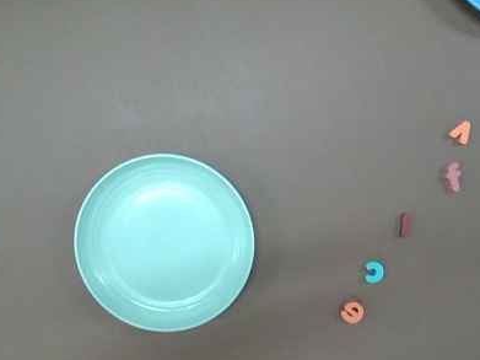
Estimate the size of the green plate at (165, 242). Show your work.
Physical size ≈ 19.7 cm
Edge pixels: (74, 242), (254, 242)
Size in the image = 254 - 74 = 180 px
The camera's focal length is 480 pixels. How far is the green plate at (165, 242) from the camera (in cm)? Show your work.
Distance from the camera = focal length * physical size / size in the image = 480 * 19.7 / 180 = 52.5 cm
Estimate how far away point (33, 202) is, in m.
0.535
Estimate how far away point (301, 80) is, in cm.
53.2
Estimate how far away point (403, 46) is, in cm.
53.2
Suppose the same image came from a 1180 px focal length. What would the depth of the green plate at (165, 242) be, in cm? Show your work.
Distance from the camera = focal length * physical size / size in the image = 1180 * 19.7 / 180 = 129.1 cm
